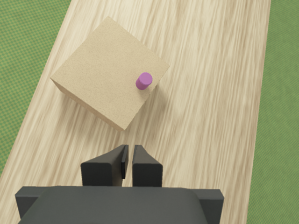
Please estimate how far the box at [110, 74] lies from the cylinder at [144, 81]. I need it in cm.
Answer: 7.2
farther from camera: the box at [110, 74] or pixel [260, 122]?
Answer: pixel [260, 122]
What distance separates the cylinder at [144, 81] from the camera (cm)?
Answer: 31.8
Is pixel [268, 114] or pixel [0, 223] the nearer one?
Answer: pixel [0, 223]
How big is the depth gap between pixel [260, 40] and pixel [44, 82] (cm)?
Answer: 21.6
